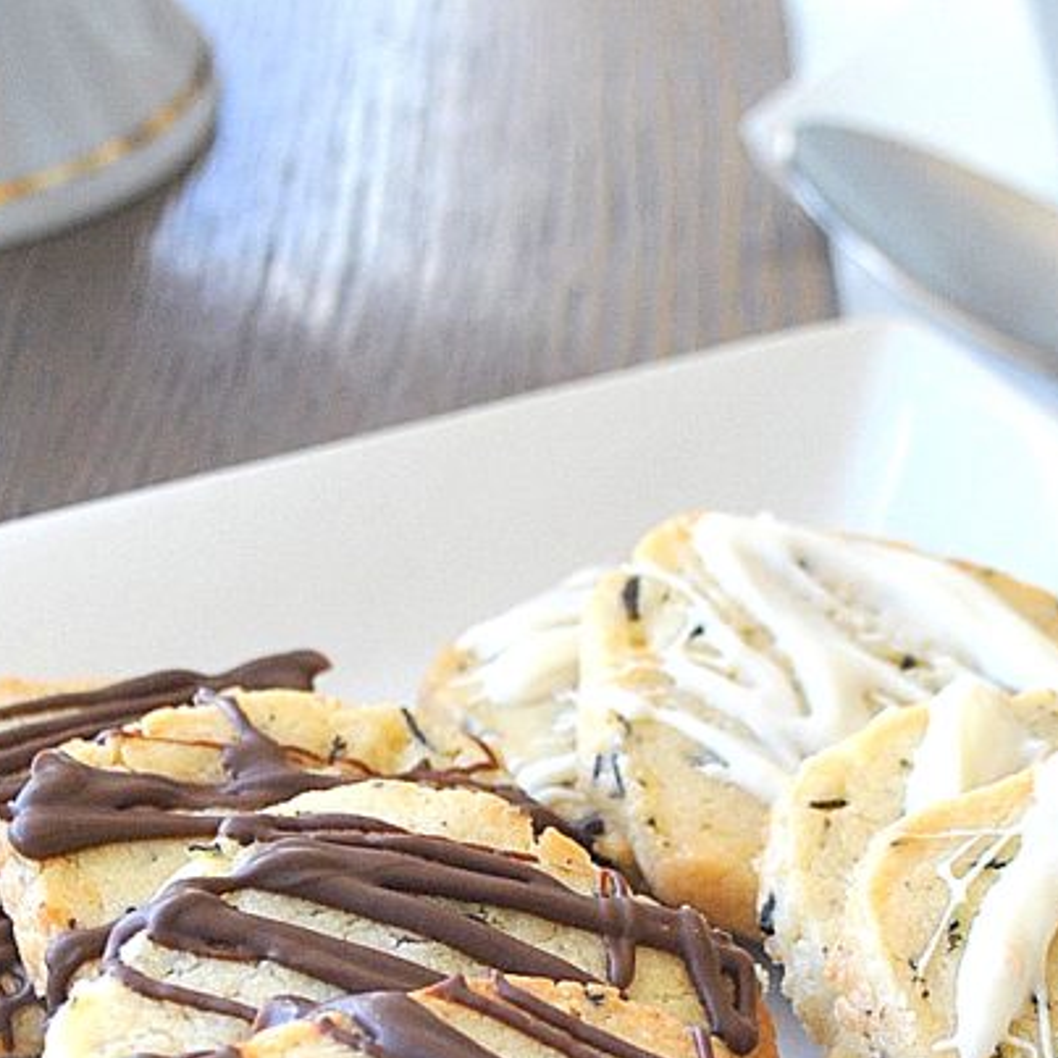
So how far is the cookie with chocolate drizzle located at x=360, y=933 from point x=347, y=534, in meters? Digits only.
0.085
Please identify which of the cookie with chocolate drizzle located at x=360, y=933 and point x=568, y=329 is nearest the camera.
cookie with chocolate drizzle located at x=360, y=933
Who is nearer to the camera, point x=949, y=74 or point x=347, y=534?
point x=347, y=534
